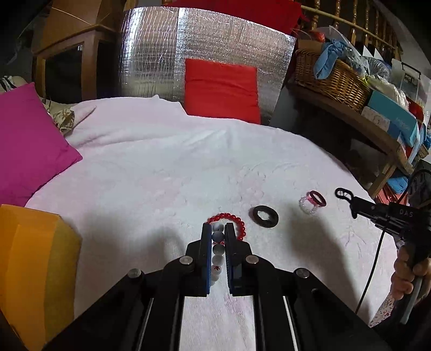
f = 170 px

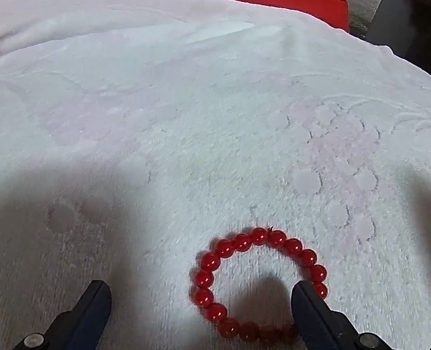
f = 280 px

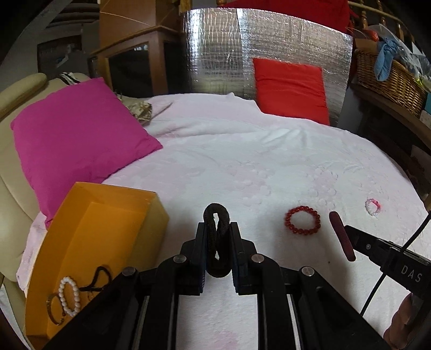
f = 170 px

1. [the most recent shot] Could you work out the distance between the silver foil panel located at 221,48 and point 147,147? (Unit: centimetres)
approx 74.1 cm
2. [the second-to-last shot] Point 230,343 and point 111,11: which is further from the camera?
Point 111,11 is the farther one.
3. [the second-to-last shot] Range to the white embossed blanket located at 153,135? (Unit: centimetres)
I'd estimate 17.0 cm.
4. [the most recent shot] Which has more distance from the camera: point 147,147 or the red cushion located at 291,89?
It's the red cushion located at 291,89.
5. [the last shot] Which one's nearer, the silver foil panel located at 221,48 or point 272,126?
The closer one is point 272,126.
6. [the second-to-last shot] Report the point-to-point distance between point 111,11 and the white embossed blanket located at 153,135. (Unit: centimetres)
27.0 cm
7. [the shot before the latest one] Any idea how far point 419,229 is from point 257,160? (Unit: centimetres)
12.4 cm
